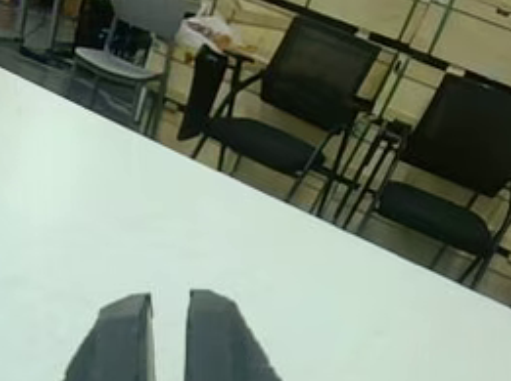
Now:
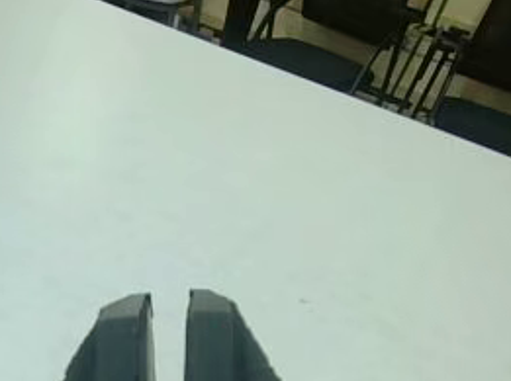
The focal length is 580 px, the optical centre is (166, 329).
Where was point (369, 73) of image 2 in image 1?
[320, 155]
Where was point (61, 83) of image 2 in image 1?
[18, 189]
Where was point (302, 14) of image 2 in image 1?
[260, 97]
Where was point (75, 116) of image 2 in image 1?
[27, 227]
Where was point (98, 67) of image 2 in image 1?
[55, 172]
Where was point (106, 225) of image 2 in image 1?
[46, 349]
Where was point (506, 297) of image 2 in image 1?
out of view
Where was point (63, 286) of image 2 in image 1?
out of view
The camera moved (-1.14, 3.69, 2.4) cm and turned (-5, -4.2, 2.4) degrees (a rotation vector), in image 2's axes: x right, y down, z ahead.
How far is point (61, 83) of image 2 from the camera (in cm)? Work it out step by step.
Match in image 1: (18, 189)
Lens distortion: small
Without the rotation = (18, 189) rotated by (5, 4.2, -2.4) degrees = (53, 142)
Shift in y = 142 - 83 = 59 px
Pixels from centre = 142 - 329 = -187 px
Depth = (focal length * move down - pixels from centre * move ahead) / shift = (580 * 3.69 - (-187) * 2.4) / 59 = (2140.2 - (-448.8)) / 59 = 2589 / 59 = 43.9 cm
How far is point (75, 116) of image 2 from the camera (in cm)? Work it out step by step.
Match in image 1: (27, 227)
Lens distortion: small
Without the rotation = (27, 227) rotated by (5, 4.2, -2.4) degrees = (64, 181)
Shift in y = 181 - 116 = 65 px
Pixels from centre = 181 - 329 = -148 px
Depth = (focal length * move down - pixels from centre * move ahead) / shift = (580 * 3.69 - (-148) * 2.4) / 65 = (2140.2 - (-355.2)) / 65 = 2495.4 / 65 = 38.4 cm
